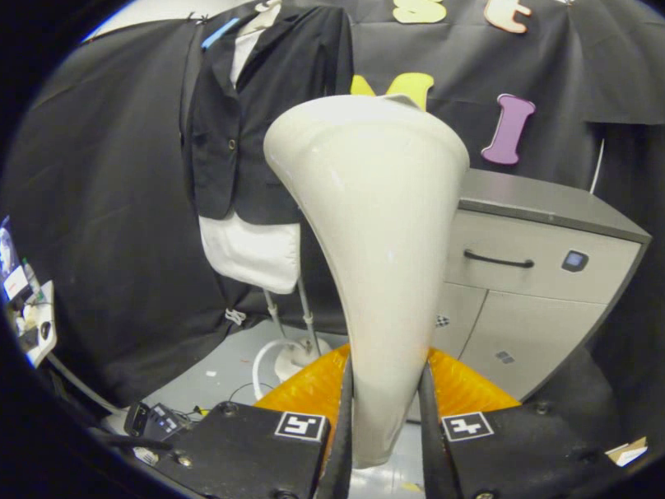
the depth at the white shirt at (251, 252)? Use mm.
599 mm
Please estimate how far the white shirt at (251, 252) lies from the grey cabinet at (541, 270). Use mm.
581 mm
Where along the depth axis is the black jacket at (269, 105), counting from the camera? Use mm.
451 mm
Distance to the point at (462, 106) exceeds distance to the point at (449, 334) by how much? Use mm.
211 mm
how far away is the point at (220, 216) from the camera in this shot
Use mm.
586 mm
